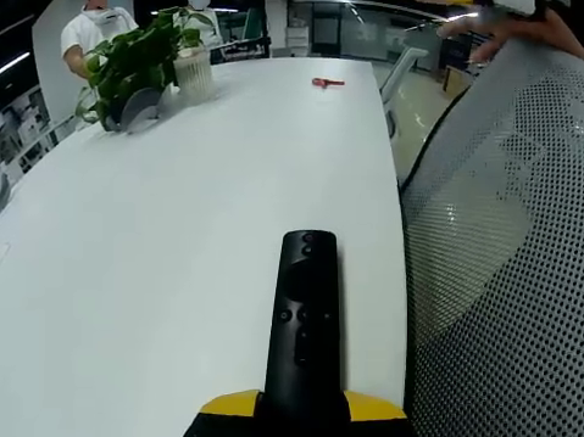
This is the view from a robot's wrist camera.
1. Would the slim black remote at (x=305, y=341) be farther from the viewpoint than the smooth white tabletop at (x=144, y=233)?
No
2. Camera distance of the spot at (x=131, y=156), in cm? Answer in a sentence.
In this image, the depth of the spot at (x=131, y=156) is roughly 35.8 centimeters.
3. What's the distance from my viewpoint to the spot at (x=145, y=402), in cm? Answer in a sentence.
Seen from the camera, the spot at (x=145, y=402) lies at a depth of 10.4 centimeters.
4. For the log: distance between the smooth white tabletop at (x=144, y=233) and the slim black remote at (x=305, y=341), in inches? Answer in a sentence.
As the crow flies, the smooth white tabletop at (x=144, y=233) to the slim black remote at (x=305, y=341) is 7.2 inches.
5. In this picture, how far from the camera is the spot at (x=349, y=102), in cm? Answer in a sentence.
The estimated depth of the spot at (x=349, y=102) from the camera is 47.6 centimeters.
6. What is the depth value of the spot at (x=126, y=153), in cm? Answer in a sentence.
The spot at (x=126, y=153) lies at roughly 37.3 centimeters from the camera.
